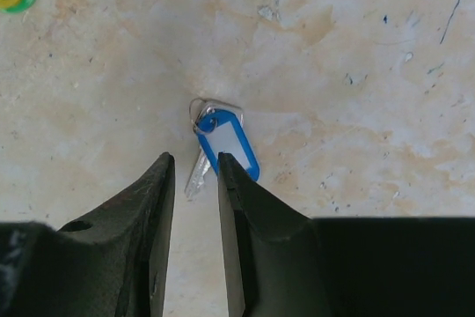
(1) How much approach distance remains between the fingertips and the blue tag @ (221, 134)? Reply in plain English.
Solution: Projected onto the approach axis, the distance from the fingertips to the blue tag @ (221, 134) comes to 2 cm.
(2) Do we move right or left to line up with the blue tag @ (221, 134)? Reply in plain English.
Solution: Relative to the gripper, the blue tag @ (221, 134) is on the right.
